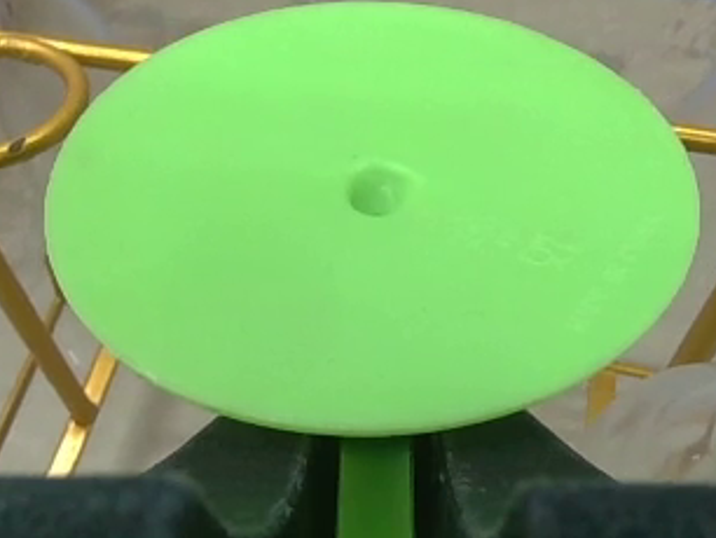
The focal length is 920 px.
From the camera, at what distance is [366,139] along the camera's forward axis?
0.366ft

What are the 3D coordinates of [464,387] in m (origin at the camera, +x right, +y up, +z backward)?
(0.010, -0.011, -0.090)

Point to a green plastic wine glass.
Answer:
(373, 209)

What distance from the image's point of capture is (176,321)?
93 mm

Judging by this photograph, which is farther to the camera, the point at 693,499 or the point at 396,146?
the point at 396,146

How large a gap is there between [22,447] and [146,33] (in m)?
0.28

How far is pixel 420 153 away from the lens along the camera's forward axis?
11.0cm

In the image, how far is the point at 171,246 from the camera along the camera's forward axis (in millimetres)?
99

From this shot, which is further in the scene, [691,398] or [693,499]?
[691,398]

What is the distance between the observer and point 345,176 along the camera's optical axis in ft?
0.35

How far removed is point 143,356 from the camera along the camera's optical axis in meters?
0.09

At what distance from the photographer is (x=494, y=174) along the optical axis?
0.11 metres

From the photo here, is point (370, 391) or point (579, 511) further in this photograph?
point (370, 391)

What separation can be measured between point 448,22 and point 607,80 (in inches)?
0.92

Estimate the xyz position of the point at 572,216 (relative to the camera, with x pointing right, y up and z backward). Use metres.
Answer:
(0.024, 0.006, -0.103)

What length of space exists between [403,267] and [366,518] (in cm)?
2.6

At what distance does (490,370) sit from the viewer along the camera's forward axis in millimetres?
91

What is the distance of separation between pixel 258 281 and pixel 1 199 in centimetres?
49.1
